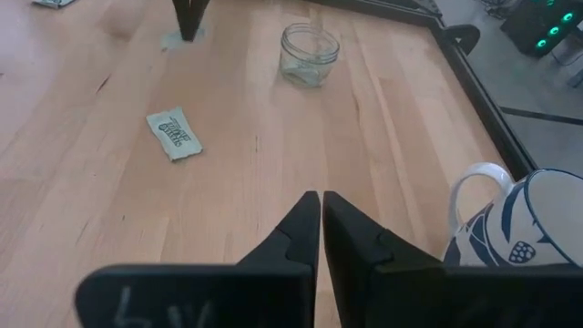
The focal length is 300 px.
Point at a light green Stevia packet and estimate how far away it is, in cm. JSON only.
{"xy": [168, 124], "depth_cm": 29.4}
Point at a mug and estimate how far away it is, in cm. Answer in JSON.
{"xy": [523, 232], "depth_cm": 18.3}
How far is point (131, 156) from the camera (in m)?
0.27
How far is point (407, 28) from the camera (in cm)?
54.5
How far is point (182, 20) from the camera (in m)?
0.29
